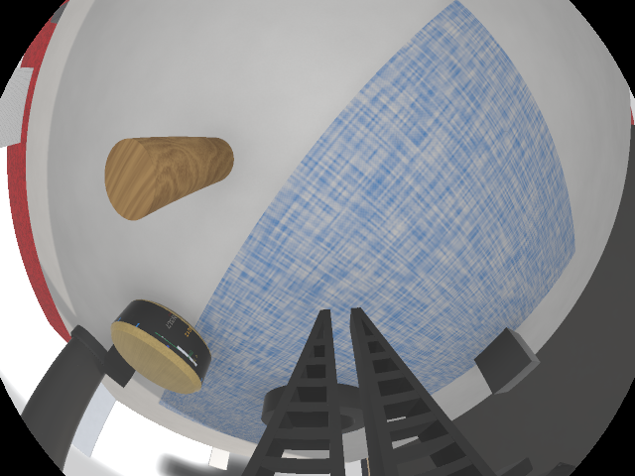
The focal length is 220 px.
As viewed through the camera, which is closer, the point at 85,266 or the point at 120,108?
the point at 120,108

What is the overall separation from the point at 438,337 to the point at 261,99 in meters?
0.193

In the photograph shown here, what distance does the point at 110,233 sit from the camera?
10.2 cm

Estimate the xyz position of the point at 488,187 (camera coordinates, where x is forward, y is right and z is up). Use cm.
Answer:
(9.3, 9.7, 2.8)

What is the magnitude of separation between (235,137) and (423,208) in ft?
0.313

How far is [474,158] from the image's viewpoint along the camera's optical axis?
0.087 metres

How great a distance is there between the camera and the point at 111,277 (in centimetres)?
11.7

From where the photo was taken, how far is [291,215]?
0.326ft

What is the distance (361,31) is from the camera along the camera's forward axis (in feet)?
0.210

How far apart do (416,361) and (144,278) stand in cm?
22.4

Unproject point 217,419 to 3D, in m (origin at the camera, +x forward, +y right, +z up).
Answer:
(0.227, -0.157, -0.286)

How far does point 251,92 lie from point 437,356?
22.9 cm

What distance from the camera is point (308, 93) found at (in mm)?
78

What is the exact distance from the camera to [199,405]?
203 mm

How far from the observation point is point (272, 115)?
82 mm

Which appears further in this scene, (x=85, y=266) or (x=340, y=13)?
(x=85, y=266)
